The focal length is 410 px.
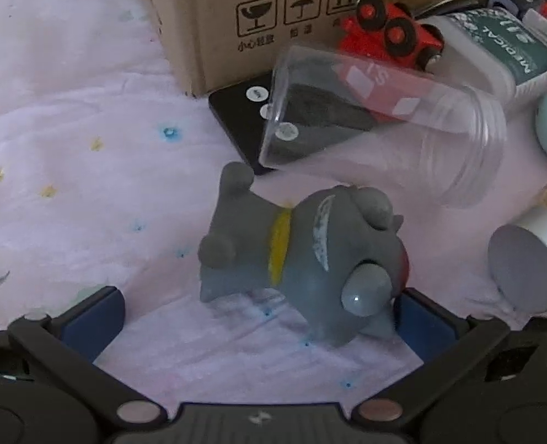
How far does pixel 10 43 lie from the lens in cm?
22.0

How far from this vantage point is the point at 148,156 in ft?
0.592

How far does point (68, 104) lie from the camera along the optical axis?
192 millimetres

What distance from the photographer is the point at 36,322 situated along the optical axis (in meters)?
0.091

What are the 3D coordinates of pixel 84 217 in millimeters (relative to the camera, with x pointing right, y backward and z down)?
(-81, -163, -1)

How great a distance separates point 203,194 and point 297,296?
0.068 m

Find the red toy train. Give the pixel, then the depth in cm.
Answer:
(391, 36), 16.5 cm

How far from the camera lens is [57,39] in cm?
22.1

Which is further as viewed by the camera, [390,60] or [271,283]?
[390,60]

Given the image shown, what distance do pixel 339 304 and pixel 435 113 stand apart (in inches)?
3.08

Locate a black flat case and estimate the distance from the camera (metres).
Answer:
(240, 124), 0.180 metres

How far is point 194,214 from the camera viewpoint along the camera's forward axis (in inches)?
6.60

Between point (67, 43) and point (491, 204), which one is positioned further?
point (67, 43)

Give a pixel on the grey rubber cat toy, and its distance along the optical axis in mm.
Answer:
(303, 254), 126 mm

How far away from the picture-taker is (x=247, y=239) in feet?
0.420

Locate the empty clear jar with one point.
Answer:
[380,122]

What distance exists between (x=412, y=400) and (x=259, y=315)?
8.9 centimetres

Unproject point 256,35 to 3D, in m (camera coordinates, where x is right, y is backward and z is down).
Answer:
(-0.008, -0.177, -0.087)

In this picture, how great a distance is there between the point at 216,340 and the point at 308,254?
0.048 metres

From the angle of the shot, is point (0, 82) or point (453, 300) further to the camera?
point (0, 82)

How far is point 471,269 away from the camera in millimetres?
159
